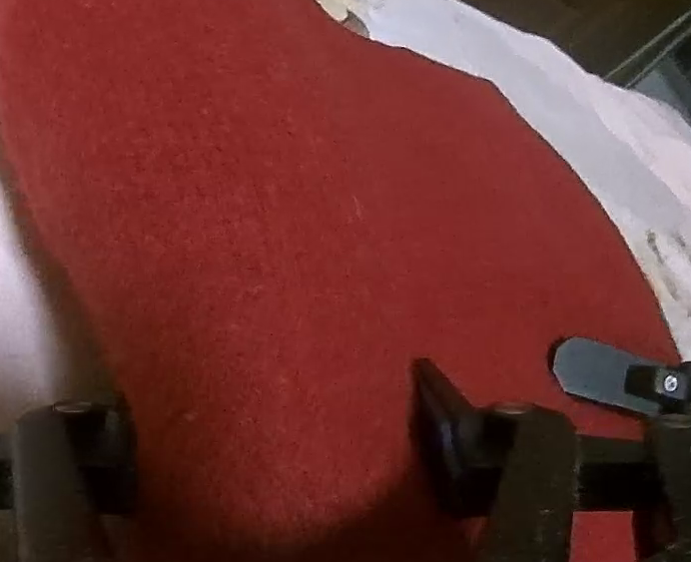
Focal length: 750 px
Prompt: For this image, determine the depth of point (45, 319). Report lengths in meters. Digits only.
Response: 0.154

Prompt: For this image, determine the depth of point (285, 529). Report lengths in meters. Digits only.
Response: 0.104

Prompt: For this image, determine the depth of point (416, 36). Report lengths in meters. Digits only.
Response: 0.413

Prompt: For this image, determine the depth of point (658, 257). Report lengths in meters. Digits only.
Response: 0.567

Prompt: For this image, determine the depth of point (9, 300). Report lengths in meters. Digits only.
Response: 0.149

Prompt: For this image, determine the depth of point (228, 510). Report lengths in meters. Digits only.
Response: 0.106

